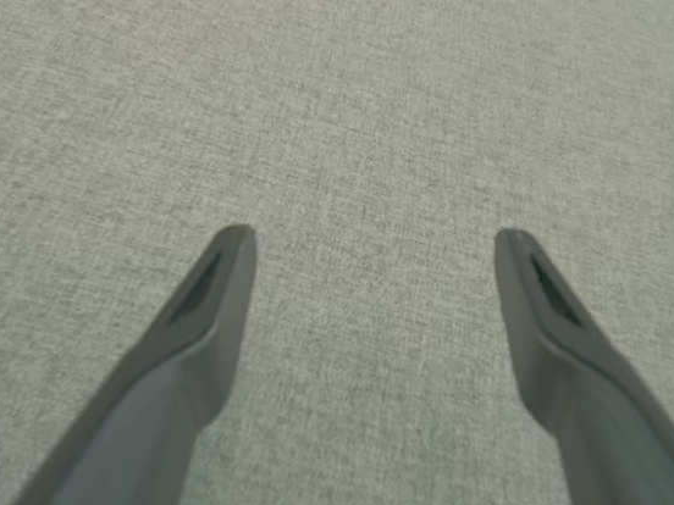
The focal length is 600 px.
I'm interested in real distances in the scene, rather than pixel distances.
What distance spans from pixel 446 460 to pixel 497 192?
82 mm

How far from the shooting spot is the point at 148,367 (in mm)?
77

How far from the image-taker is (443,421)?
13.9 centimetres

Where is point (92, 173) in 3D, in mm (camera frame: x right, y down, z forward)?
(-62, -20, 153)

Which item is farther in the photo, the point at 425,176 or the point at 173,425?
the point at 425,176

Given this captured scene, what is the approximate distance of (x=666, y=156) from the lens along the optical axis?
0.682 feet

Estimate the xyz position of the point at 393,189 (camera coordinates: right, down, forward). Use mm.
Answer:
(17, -18, 171)

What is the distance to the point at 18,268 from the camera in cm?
13.6

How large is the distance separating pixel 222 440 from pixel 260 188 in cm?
6.6

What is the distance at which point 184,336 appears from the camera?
81 millimetres

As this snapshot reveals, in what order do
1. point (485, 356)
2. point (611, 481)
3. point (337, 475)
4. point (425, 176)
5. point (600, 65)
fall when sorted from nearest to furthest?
point (611, 481), point (337, 475), point (485, 356), point (425, 176), point (600, 65)

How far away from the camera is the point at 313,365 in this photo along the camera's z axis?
0.139 meters

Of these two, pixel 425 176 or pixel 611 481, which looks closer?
pixel 611 481

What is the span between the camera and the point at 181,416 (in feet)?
0.251

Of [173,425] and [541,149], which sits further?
[541,149]

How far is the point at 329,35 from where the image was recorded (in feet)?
0.669

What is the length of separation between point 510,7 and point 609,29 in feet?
0.161

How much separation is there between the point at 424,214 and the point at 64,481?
0.401 feet

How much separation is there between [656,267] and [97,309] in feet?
0.513

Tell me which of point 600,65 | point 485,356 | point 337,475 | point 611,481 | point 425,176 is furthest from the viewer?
point 600,65

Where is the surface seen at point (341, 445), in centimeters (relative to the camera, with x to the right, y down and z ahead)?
(0.1, 4.2, 13.2)

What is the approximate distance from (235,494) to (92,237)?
68mm

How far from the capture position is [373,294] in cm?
15.1
